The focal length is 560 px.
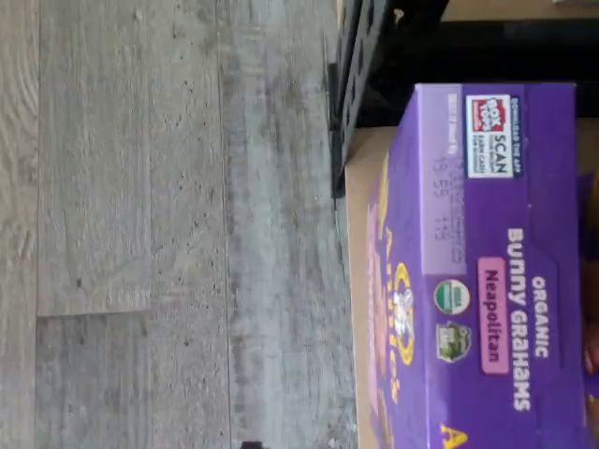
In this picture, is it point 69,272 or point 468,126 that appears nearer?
point 468,126

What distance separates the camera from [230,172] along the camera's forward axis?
0.443 metres

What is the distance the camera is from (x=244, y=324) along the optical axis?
1.398ft

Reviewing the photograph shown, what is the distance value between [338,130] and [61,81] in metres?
0.224

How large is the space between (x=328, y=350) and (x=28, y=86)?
31.3cm

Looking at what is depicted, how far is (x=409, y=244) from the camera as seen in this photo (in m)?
0.180

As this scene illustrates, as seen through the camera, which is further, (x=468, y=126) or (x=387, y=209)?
(x=387, y=209)

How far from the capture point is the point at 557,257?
6.28 inches

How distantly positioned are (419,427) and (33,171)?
38.2 cm

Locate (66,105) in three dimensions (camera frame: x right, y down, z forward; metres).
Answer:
(-0.190, -0.102, 0.448)

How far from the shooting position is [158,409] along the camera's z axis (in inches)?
16.35

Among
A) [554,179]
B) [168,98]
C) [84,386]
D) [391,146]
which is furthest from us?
[168,98]

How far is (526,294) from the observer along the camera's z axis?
15.8cm

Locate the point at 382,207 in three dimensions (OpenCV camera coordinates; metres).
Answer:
(0.033, -0.012, 0.248)

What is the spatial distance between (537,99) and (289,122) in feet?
0.986

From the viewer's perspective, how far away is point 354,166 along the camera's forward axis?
0.369m

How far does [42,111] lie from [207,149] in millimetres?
133

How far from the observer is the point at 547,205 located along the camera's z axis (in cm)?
16.2

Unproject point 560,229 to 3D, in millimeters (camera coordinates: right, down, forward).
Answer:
(71, -1, 161)

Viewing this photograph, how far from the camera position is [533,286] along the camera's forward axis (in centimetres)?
15.8

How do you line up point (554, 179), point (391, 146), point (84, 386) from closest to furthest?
point (554, 179) → point (391, 146) → point (84, 386)

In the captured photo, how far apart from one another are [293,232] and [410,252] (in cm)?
26.4

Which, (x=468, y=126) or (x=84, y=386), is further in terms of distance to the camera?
(x=84, y=386)
